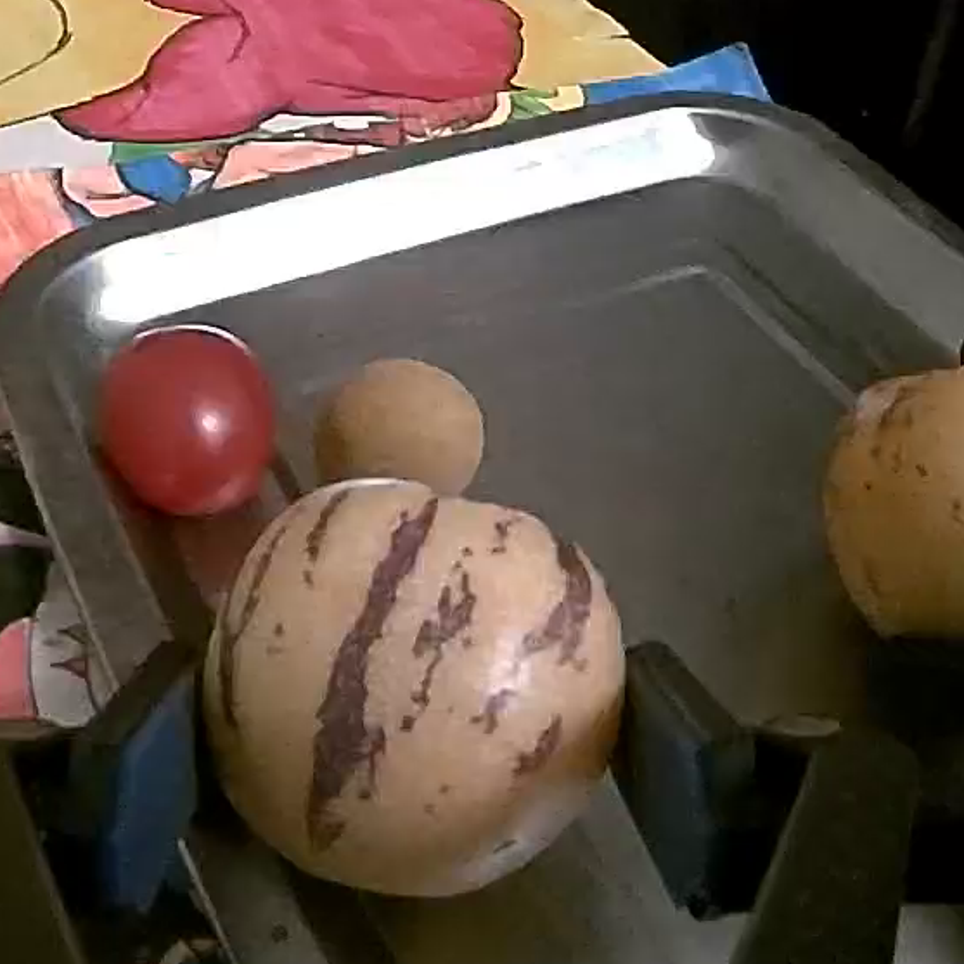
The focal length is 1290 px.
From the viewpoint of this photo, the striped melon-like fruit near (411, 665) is 13.2 cm away.
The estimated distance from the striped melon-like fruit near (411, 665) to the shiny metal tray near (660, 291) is 15.7 cm.
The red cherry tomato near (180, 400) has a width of 2.9 cm.
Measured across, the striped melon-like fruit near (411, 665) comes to 4.7 cm.
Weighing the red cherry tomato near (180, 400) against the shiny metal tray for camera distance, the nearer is the red cherry tomato.
